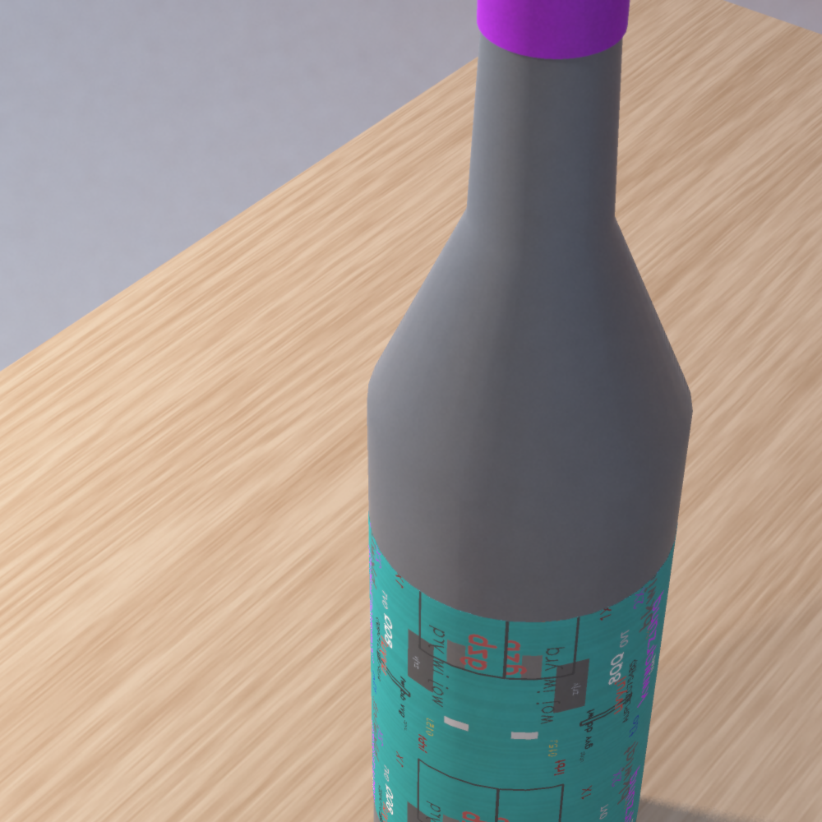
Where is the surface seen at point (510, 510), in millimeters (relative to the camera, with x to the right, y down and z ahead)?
(22, 22, 397)

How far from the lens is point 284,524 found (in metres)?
0.658

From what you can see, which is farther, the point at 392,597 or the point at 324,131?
the point at 324,131

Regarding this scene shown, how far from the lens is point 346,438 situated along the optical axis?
693 millimetres

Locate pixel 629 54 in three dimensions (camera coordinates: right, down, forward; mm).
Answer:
(110, -179, 914)

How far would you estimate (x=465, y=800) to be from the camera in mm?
467

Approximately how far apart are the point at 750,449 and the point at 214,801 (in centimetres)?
25.1

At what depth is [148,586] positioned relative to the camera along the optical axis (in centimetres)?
63.4

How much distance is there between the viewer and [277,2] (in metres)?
2.898

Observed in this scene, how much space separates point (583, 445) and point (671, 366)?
0.033 meters

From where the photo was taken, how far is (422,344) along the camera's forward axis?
400 millimetres

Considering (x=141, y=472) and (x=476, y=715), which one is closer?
(x=476, y=715)

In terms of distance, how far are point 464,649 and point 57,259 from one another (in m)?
2.012

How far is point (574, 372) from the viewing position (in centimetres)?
38.7

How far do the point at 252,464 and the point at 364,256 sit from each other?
0.139 meters

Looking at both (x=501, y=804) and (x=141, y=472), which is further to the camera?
(x=141, y=472)

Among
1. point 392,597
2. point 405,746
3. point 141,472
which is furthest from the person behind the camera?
point 141,472

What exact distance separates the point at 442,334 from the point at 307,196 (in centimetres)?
43.4

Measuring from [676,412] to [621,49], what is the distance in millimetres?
89

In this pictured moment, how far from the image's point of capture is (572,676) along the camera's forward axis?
0.434 metres

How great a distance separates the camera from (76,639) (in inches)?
24.23

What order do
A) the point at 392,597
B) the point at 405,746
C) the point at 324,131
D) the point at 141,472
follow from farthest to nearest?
the point at 324,131 > the point at 141,472 > the point at 405,746 > the point at 392,597

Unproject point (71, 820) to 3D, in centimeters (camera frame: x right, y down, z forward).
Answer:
(-10.5, 12.6, 55.9)
